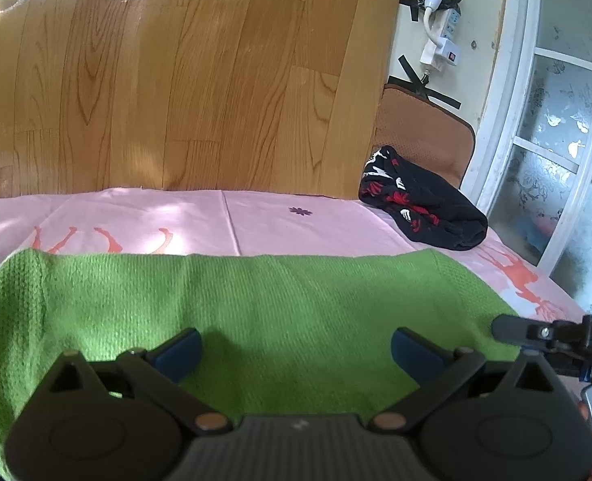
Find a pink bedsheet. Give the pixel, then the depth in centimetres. (293, 221), 40.7 cm
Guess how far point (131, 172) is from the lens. I'd estimate 41.1 cm.
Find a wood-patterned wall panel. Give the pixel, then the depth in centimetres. (171, 83), 37.5 cm
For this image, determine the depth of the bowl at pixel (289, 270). This image doesn't seem to have a bowl in it.
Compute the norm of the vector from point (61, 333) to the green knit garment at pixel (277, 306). I get 12.7 cm.
